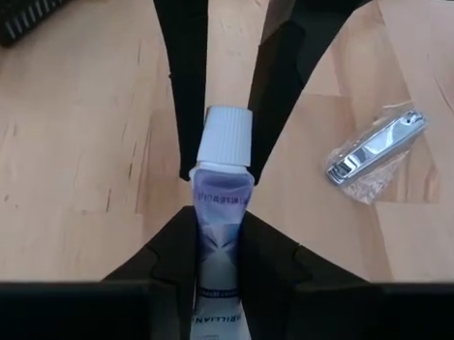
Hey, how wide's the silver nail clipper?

2.2 centimeters

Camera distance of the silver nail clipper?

20.0 centimeters

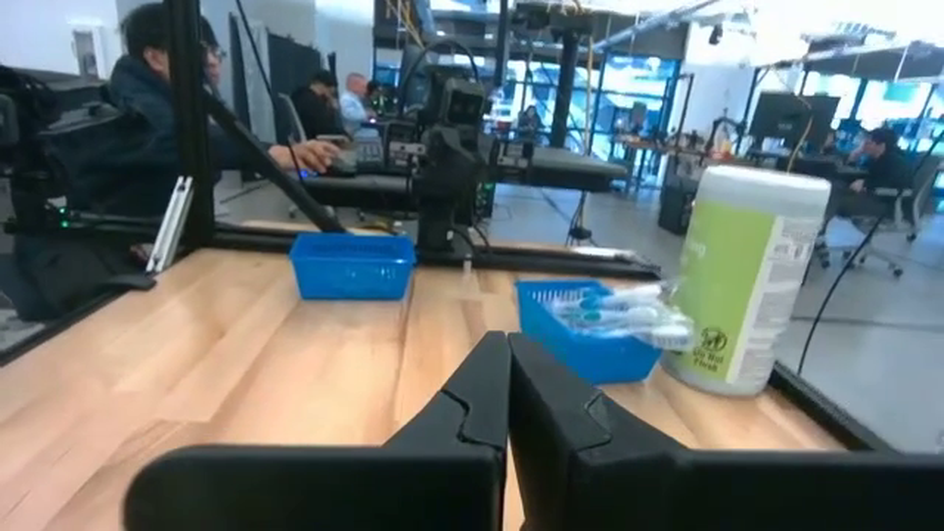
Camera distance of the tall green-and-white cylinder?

41.3 centimeters

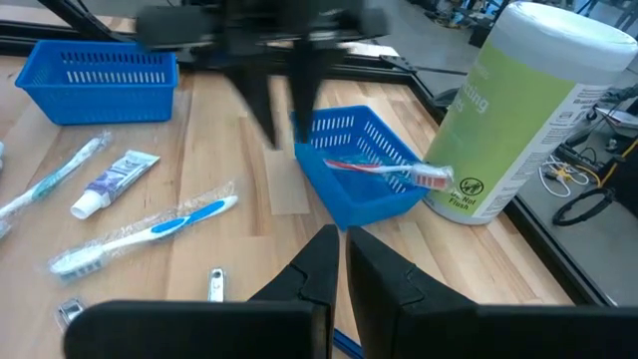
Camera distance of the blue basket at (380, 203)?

30.0 centimeters

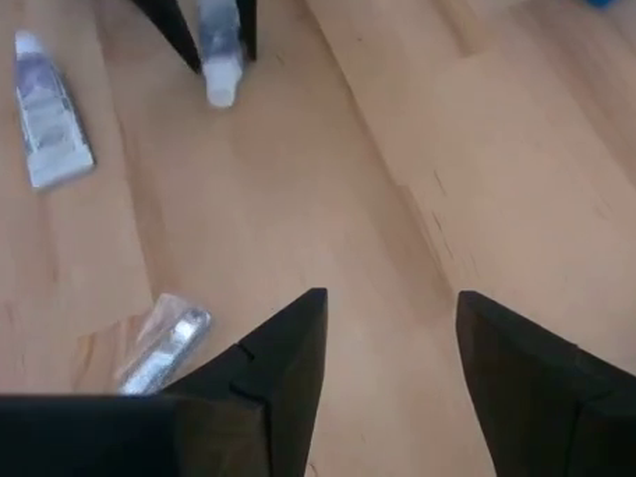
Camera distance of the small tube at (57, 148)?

25.9 centimeters

